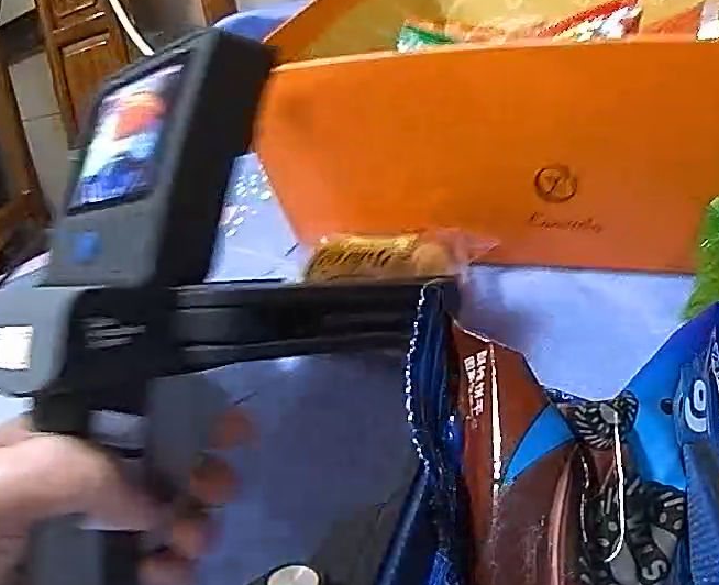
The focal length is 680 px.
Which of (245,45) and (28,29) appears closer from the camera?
(245,45)

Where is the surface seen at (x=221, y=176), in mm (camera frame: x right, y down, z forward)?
(-43, -34, 200)

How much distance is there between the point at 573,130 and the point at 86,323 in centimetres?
18.8

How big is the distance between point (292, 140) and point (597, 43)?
159 millimetres

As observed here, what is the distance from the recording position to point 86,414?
191 mm

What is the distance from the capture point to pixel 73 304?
0.541ft

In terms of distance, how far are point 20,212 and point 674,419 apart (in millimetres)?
1079

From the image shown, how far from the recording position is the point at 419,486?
97 millimetres

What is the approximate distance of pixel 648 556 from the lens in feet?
0.320

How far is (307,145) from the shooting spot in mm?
324

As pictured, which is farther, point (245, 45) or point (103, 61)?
point (103, 61)

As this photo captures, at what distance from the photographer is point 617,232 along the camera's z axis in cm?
27.4

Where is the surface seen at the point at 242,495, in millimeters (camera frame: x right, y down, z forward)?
(-54, 85, 282)

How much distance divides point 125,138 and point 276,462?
149mm

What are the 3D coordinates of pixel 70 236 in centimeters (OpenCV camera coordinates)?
(-9.9, -1.7, 21.3)

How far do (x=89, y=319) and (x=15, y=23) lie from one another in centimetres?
121.6

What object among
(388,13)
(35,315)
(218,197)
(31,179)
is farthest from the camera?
(31,179)

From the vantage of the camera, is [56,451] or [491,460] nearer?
[491,460]

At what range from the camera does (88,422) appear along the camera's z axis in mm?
192

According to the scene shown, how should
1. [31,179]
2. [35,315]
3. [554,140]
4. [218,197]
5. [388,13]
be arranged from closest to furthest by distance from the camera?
[35,315]
[218,197]
[554,140]
[388,13]
[31,179]

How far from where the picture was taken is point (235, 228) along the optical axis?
449 mm

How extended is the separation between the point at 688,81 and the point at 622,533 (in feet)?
0.575

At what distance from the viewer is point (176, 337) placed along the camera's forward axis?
184 millimetres
